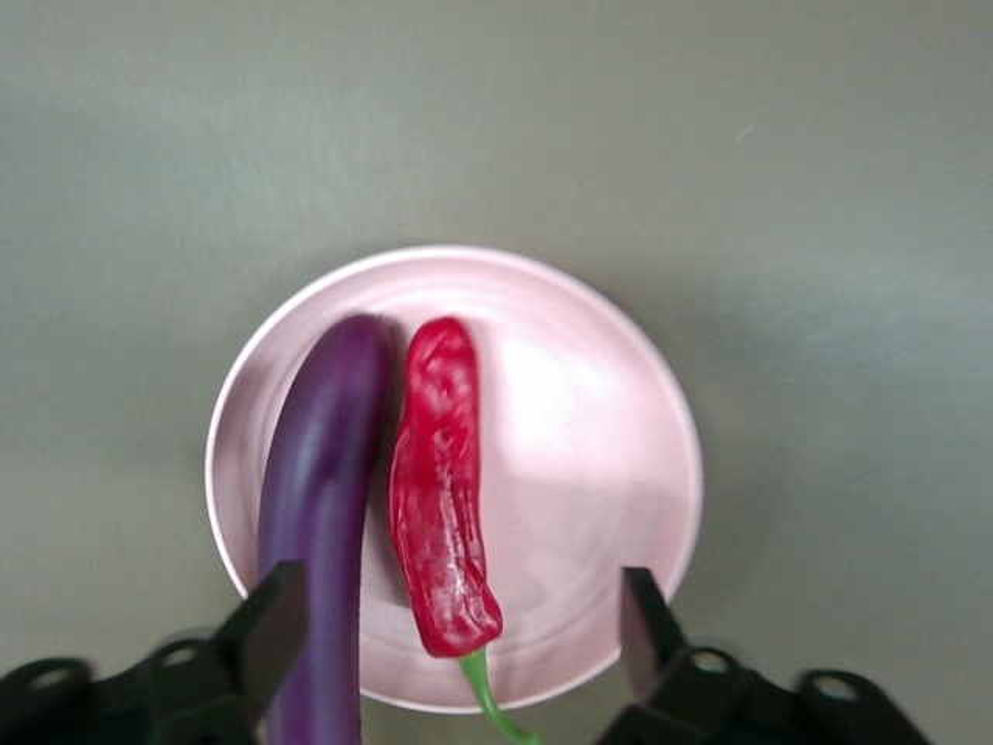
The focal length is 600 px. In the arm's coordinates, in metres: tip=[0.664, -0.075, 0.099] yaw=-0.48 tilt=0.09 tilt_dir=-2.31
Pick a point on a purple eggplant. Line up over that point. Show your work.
Purple eggplant: at (329, 427)
Going straight down, the gripper lands at: (479, 506)
Gap right in the picture ≈ -0.052 m
Gap up in the picture ≈ 0.036 m
Picture right, in the arm's axes = (cos(yaw), sin(yaw)) = (cos(-0.48), sin(-0.48)) = (0.887, -0.462)
Picture up, in the arm's axes = (-sin(yaw), cos(yaw)) = (0.462, 0.887)
Move = gap right × picture right + gap up × picture up = -0.052 × (0.887, -0.462) + 0.036 × (0.462, 0.887) = (-0.029, 0.056) m
Target = tip + move = (0.664, -0.075) + (-0.029, 0.056) = (0.635, -0.019) m
Distance to move = √((-0.029)² + 0.056²) = 0.063 m
Lined up before moving (within 0.02 m)? 0.063 ≥ 0.02, so no
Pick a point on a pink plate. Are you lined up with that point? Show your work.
Pink plate: at (591, 450)
Going straight down, the gripper lands at: (479, 506)
Gap right in the picture ≈ 0.048 m
Gap up in the picture ≈ 0.015 m
Picture right, in the arm's axes = (cos(yaw), sin(yaw)) = (cos(-0.48), sin(-0.48)) = (0.887, -0.462)
Picture up, in the arm's axes = (-sin(yaw), cos(yaw)) = (0.462, 0.887)
Move = gap right × picture right + gap up × picture up = 0.048 × (0.887, -0.462) + 0.015 × (0.462, 0.887) = (0.050, -0.009) m
Target = tip + move = (0.664, -0.075) + (0.050, -0.009) = (0.714, -0.084) m
Distance to move = √(0.050² + (-0.009)²) = 0.051 m
Lined up (within 0.02 m)? 0.051 ≥ 0.02, so no
